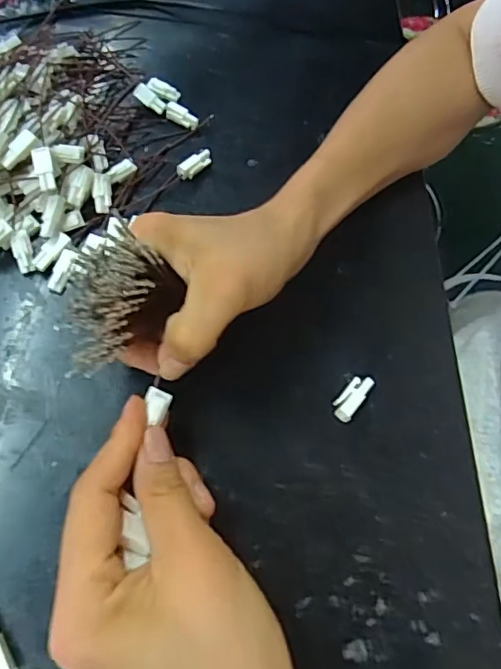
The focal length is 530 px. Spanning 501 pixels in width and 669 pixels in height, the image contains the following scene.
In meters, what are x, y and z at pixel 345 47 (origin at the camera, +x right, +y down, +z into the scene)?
(0.080, -0.237, 0.403)

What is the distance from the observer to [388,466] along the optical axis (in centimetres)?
29.5

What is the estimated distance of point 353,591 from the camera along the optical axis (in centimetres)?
27.4

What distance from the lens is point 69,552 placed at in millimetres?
197

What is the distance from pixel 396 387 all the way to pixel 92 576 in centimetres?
18.1

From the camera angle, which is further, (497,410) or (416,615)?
(497,410)

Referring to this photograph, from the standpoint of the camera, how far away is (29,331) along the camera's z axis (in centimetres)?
28.6

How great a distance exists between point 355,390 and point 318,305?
0.054 m

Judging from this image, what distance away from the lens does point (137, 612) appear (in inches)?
7.81

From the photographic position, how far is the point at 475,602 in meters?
0.282

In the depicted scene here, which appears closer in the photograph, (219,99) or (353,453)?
(353,453)

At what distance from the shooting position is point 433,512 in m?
0.292

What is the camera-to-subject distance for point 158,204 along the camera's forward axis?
0.328m

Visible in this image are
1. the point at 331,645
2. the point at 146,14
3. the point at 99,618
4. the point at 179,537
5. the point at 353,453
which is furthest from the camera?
the point at 146,14

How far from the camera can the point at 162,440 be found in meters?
0.238

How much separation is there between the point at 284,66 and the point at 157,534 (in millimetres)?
341

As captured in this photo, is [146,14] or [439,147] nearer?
[439,147]

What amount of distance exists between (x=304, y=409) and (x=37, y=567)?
5.68 inches

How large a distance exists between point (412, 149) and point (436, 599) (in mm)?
235

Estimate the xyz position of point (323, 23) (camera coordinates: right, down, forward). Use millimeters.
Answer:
(65, -268, 415)

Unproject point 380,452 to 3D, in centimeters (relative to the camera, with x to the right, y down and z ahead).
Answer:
(6.4, 5.5, 29.7)

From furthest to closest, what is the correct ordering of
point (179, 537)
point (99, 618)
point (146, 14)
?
point (146, 14)
point (179, 537)
point (99, 618)

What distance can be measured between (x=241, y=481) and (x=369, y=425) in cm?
7.3
